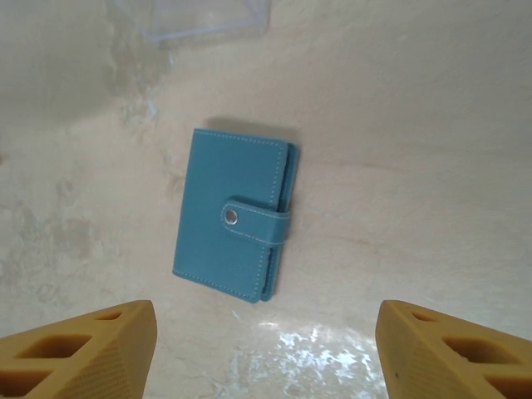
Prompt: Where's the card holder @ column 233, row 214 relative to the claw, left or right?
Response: left

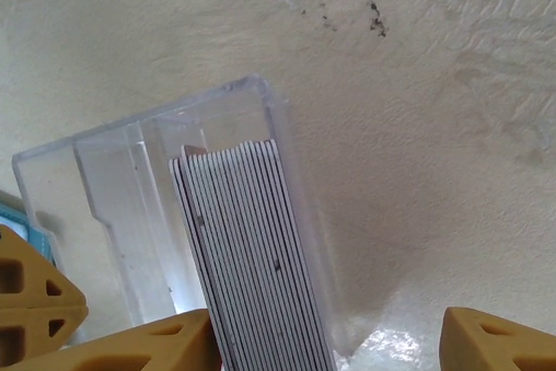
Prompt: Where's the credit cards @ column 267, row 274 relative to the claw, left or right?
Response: left

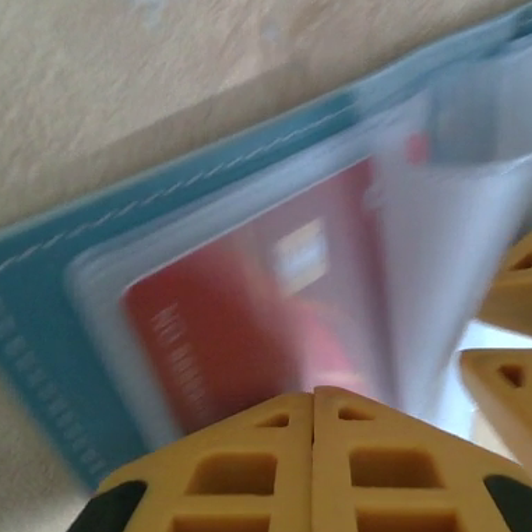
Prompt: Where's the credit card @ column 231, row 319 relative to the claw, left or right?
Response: left

